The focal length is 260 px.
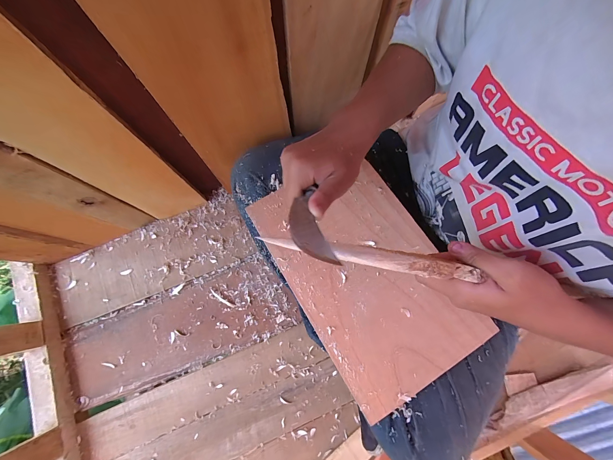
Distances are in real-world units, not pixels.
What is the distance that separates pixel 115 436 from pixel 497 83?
2.677 ft

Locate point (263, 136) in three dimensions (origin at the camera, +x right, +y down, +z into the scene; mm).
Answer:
(-77, -166, 469)

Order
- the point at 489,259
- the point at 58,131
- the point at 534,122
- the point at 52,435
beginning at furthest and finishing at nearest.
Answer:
the point at 52,435
the point at 58,131
the point at 489,259
the point at 534,122

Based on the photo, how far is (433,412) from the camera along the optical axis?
33.4cm

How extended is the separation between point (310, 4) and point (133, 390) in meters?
0.729

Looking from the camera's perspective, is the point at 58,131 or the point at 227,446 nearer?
the point at 58,131

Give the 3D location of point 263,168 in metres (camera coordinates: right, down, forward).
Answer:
(-0.069, -0.099, 0.422)

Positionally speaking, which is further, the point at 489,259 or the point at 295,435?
the point at 295,435

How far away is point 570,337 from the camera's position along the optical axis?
0.241m

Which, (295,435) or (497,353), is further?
(295,435)

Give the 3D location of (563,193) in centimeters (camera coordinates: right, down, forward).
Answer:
(22.0, -3.1, 22.6)

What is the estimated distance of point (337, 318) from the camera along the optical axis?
0.354 metres

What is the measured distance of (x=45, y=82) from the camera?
25.8 cm

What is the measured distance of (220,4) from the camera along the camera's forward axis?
0.251 meters

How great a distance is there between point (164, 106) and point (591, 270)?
1.622ft

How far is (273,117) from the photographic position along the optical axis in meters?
0.436

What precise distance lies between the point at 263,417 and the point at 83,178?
0.535m

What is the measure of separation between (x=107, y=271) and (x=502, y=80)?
2.442ft

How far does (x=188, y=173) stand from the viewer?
51.3cm

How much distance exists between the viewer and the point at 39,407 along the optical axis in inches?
19.81

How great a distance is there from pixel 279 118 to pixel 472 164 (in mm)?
297

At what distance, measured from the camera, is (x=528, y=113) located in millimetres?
213

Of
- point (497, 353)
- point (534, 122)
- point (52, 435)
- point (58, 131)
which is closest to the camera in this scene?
point (534, 122)
